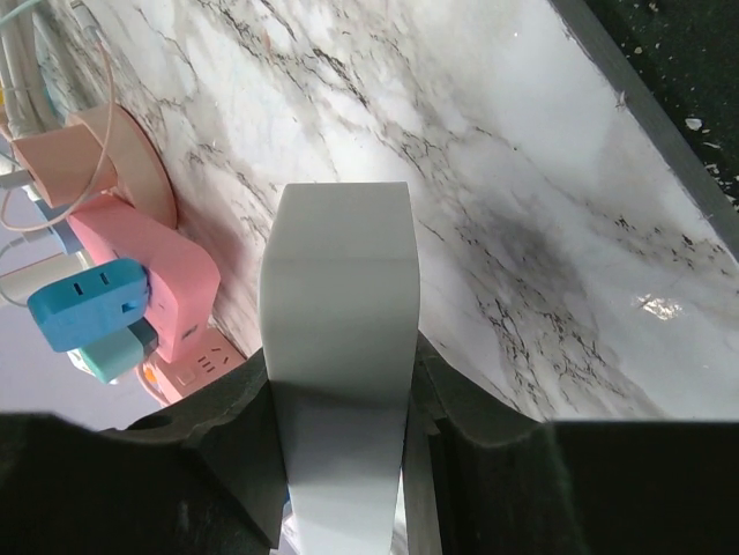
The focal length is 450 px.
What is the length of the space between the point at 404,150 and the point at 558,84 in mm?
58

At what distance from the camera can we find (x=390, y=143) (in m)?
0.162

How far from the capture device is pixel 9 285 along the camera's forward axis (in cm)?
39.7

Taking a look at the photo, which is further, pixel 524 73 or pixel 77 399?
pixel 77 399

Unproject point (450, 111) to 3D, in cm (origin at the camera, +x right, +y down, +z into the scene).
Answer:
(2.4, -5.3, 13.9)

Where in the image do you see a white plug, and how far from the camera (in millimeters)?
(337,278), 84 millimeters

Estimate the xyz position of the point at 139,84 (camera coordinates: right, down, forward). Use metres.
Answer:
(-0.146, -0.123, 0.279)

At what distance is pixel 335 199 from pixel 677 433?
3.42 inches

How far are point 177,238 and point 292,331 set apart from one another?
21.0 cm

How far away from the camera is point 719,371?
4.74 inches

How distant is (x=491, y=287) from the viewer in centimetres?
16.2

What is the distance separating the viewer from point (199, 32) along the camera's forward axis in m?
0.210

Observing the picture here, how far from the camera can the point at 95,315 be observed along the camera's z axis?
0.246 m

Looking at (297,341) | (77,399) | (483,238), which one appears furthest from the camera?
(77,399)

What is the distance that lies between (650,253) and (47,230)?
1.237 ft

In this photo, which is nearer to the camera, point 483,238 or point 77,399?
point 483,238

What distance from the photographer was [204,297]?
0.274 m

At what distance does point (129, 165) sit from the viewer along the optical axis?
11.71 inches
